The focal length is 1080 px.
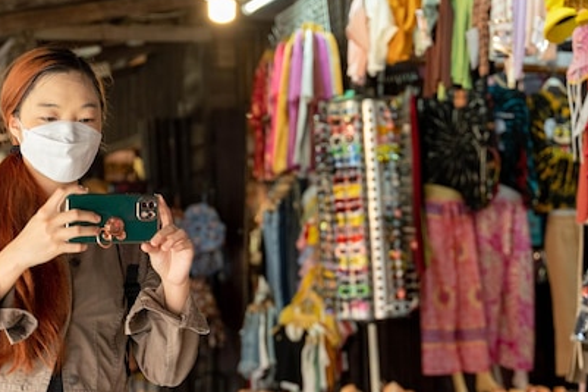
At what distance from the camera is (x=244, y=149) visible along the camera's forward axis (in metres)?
9.57

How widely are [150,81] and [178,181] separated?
173 centimetres

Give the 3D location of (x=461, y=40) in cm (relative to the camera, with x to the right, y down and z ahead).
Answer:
(91, -85, 594)

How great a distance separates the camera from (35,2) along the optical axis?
8.31 metres

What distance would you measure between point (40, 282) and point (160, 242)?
198 mm

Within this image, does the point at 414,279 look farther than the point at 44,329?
Yes

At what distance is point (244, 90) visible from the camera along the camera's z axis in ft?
32.0

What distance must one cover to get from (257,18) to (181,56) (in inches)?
58.9

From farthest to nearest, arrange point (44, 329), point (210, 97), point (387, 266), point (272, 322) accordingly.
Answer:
point (210, 97), point (272, 322), point (387, 266), point (44, 329)

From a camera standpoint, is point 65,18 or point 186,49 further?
point 186,49

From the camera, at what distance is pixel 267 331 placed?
7990mm

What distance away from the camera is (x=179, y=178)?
9847 mm

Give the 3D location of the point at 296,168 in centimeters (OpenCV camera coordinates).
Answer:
(2, -19, 755)

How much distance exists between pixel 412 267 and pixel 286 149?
1.44 meters

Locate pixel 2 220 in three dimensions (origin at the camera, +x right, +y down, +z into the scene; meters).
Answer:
(-0.46, 0.04, 1.71)

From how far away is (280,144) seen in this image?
7504 millimetres

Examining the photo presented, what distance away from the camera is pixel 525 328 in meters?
6.86

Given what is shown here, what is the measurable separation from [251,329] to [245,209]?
121cm

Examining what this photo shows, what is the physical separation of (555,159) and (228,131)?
346cm

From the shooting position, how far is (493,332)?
6.89m

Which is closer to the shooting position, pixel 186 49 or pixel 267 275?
pixel 267 275

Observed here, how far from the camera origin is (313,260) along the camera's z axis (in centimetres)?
749

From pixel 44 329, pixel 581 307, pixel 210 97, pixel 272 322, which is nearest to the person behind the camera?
pixel 44 329
